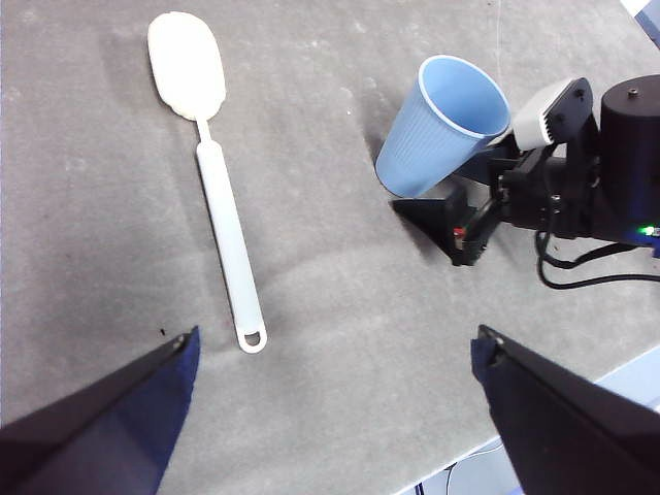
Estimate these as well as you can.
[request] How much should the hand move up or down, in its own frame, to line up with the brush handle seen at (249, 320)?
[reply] Down 3.5 inches
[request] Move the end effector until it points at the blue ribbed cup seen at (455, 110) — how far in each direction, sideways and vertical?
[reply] Right 4.0 inches, up 1.6 inches
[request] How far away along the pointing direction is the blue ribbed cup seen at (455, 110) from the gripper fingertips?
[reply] 12.2 inches
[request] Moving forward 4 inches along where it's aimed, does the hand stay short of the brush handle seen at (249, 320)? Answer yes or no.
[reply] Yes
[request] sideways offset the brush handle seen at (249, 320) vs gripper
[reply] Left 2.4 inches
